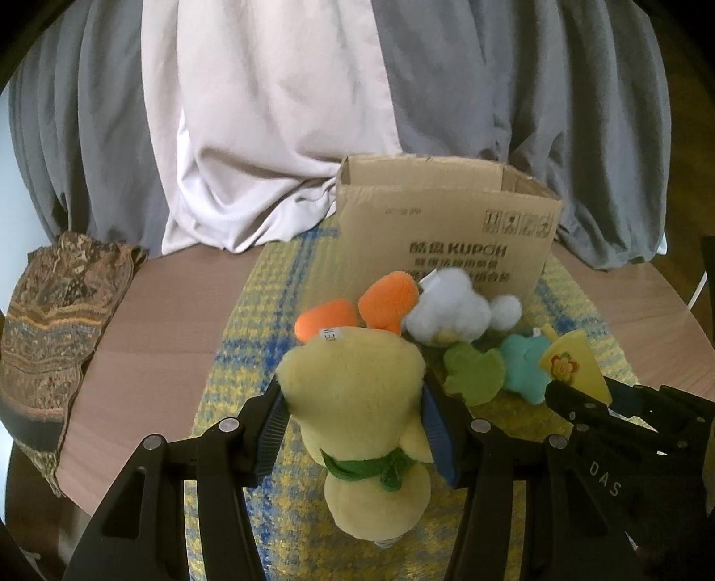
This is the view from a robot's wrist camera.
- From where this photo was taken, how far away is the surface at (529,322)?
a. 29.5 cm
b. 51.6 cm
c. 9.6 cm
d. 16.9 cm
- a
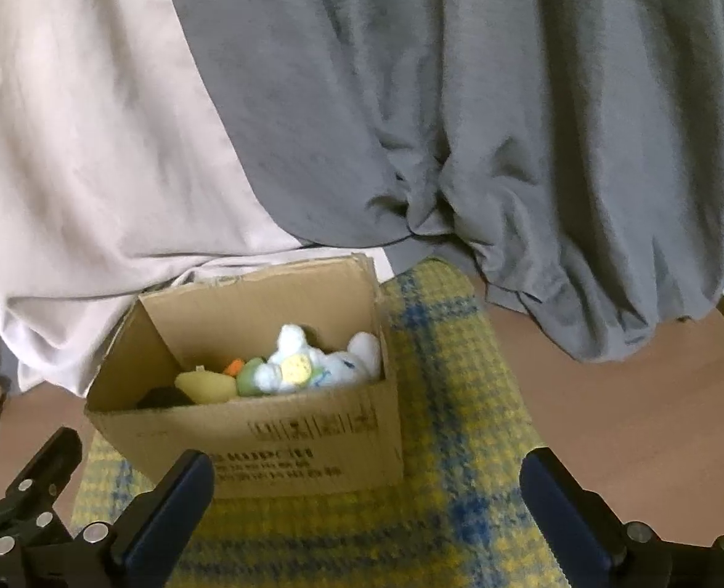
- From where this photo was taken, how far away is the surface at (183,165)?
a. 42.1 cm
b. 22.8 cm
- a
